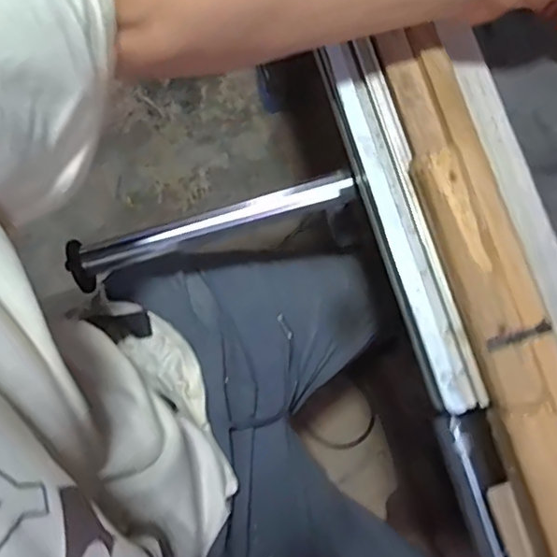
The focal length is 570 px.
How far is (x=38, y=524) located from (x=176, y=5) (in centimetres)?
27.4

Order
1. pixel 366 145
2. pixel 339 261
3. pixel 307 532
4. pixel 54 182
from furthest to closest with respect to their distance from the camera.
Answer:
pixel 339 261 > pixel 307 532 > pixel 366 145 > pixel 54 182

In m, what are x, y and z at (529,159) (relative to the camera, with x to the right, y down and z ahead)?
(0.206, -0.099, 0.469)

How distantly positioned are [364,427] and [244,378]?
0.70 metres

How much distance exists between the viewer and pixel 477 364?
0.43 m

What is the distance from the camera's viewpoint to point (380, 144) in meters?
0.47

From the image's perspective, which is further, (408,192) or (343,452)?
(343,452)

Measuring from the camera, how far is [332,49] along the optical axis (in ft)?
1.53

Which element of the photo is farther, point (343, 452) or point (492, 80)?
point (343, 452)

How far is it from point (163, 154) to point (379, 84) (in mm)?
937

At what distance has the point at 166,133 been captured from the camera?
52.75 inches

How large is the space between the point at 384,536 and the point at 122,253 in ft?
1.35

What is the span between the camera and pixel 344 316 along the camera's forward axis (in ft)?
2.21

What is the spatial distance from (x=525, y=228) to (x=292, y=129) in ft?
3.09

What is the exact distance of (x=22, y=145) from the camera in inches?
10.87

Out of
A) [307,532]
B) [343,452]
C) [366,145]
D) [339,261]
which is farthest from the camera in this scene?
[343,452]

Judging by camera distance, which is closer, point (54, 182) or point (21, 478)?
point (21, 478)

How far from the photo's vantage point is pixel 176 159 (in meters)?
1.32

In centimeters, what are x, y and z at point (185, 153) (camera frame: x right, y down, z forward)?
(-21.8, -29.3, 132.5)

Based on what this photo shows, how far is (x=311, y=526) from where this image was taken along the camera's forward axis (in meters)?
0.57

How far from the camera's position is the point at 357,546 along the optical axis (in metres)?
0.61

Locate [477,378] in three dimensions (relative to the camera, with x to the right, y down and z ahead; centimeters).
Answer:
(14.7, 7.4, 43.0)

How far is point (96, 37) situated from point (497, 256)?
304 mm
